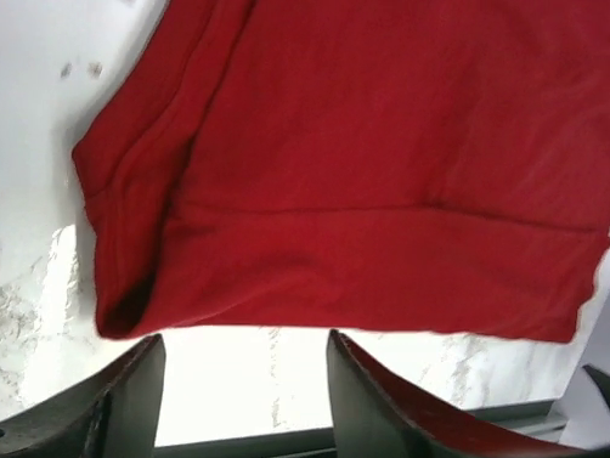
What's the straight-line gap from fingertip to the red cloth at pixel <380, 162>, in m? A rough figure will do. Leave out the unit.

0.19

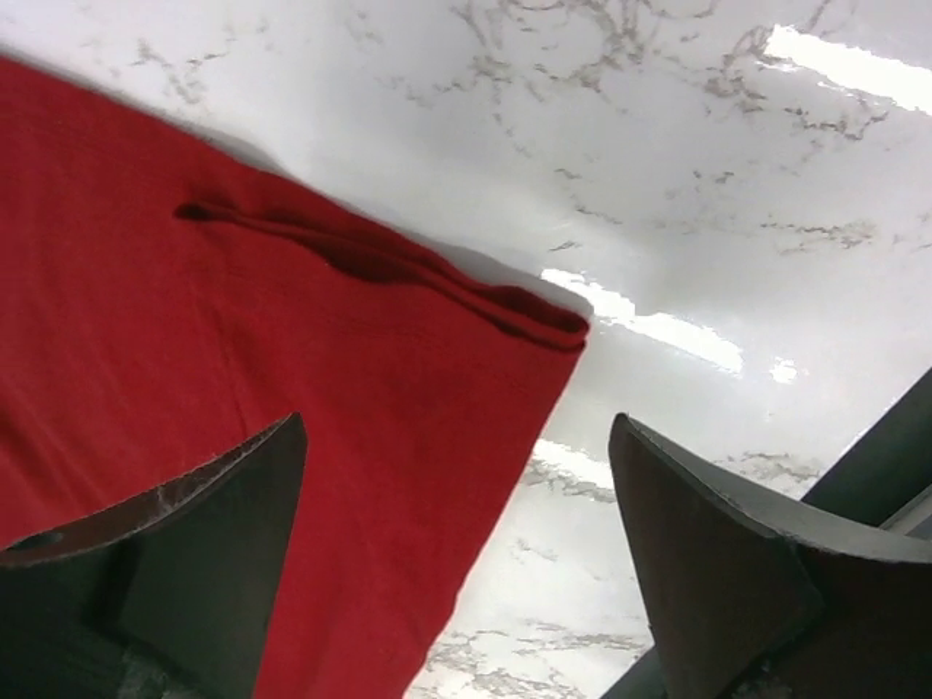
What's the straight-line gap from fingertip to the red cloth at pixel <192, 299>, in m? A rough figure will do. Leave out the unit.

0.14

